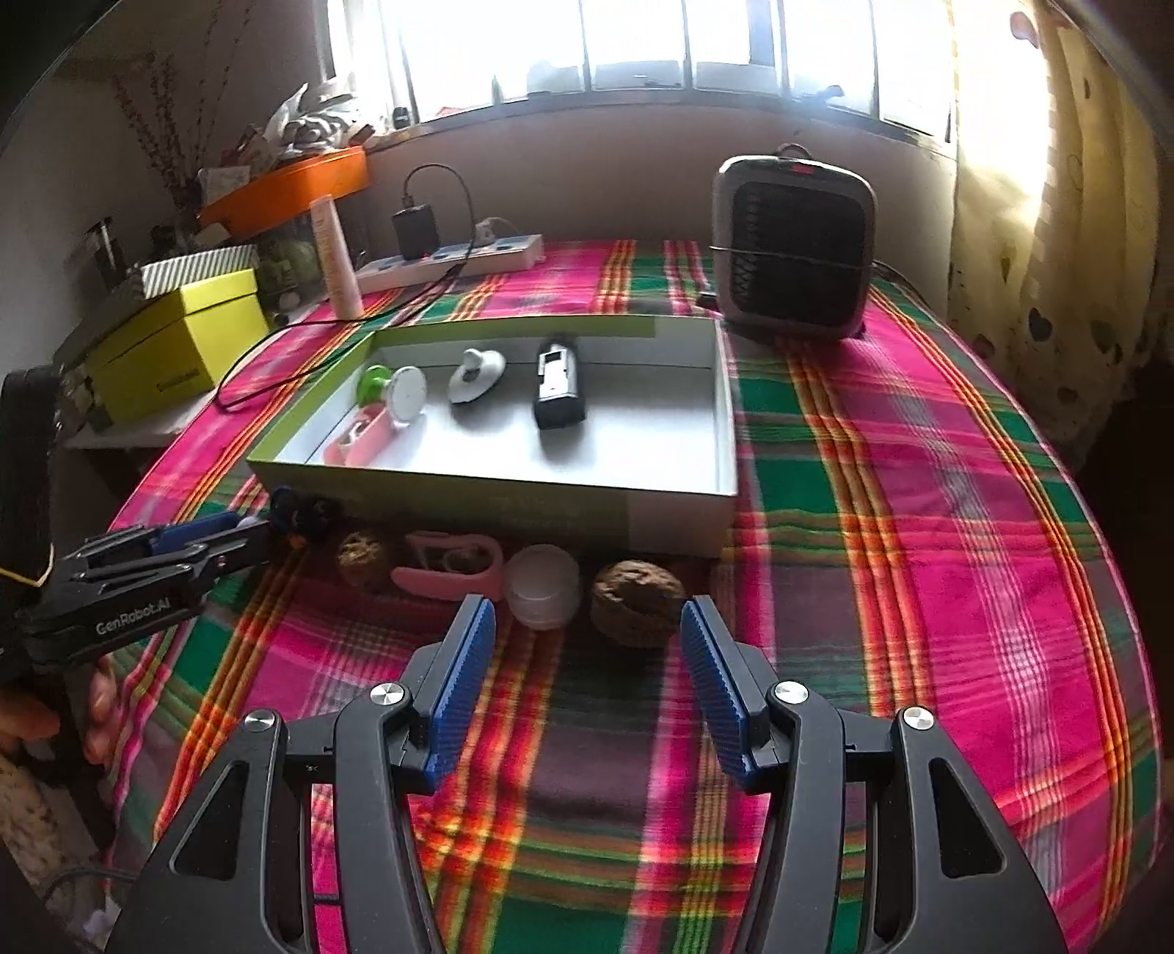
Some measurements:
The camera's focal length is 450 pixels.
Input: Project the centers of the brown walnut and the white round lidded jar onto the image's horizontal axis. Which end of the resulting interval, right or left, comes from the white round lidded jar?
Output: right
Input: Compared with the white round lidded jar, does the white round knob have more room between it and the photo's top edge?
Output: no
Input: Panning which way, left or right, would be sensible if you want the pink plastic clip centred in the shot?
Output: left
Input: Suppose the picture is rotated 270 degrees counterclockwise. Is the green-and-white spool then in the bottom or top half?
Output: top
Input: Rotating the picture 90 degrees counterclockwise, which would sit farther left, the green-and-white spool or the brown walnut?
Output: the green-and-white spool
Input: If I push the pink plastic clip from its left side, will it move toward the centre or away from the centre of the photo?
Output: toward the centre
